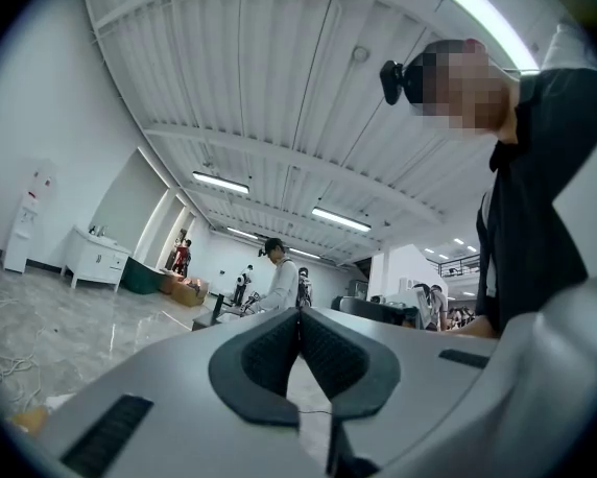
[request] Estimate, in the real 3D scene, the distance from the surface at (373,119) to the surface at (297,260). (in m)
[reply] 4.45 meters
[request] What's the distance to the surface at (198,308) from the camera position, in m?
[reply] 3.41 meters
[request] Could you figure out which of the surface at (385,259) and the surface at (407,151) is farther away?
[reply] The surface at (385,259)
